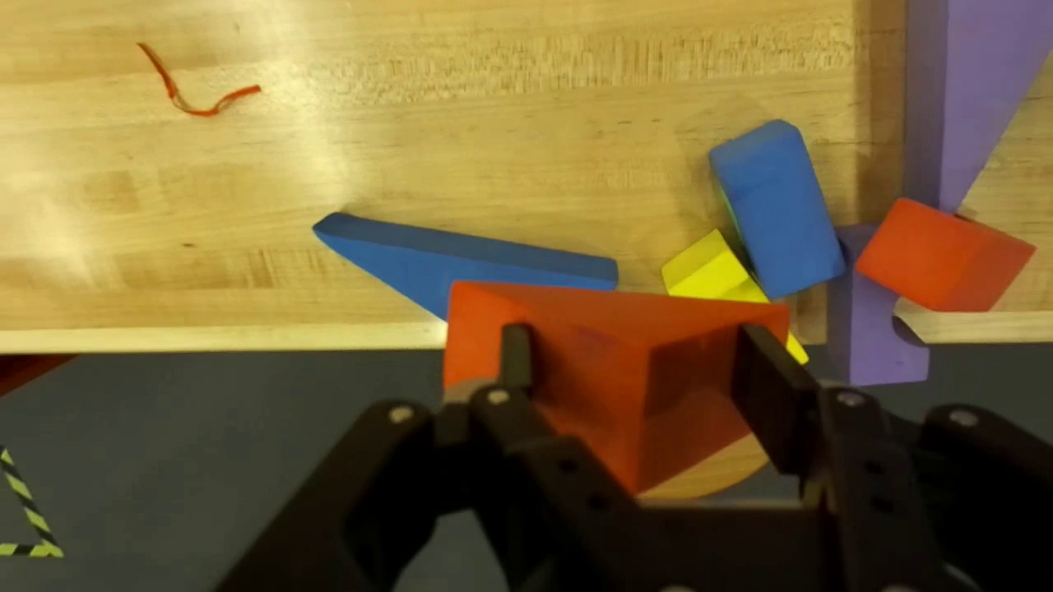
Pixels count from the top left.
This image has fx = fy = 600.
The orange block located at (938, 257) sits 0.25 m from the camera.
The true width of the orange block located at (938, 257) is 0.04 m.
The yellow block located at (703, 274) and the orange block located at (938, 257) sit about 0.10 m from each other.
